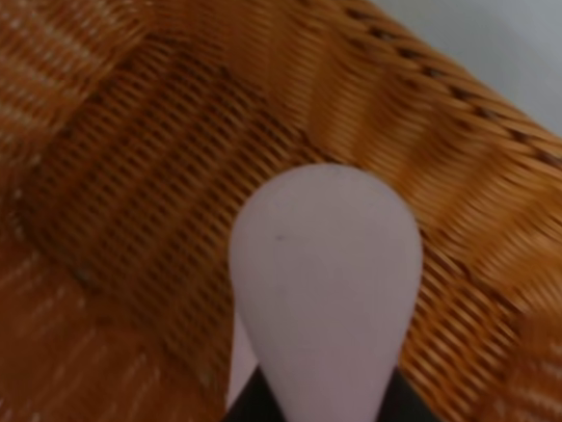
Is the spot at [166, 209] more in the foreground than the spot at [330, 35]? no
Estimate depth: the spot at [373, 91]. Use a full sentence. The spot at [373, 91] has a depth from the camera of 226 mm.
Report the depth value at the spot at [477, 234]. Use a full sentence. In this image, the depth of the spot at [477, 234] is roughly 253 mm.
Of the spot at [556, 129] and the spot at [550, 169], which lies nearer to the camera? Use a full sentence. Measured from the camera, the closer of the spot at [556, 129] and the spot at [550, 169] is the spot at [550, 169].
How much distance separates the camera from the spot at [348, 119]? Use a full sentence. The range from the camera to the spot at [348, 119] is 249 mm.
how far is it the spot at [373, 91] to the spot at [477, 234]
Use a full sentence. Between the spot at [373, 91] and the spot at [477, 234], the distance is 75 mm.
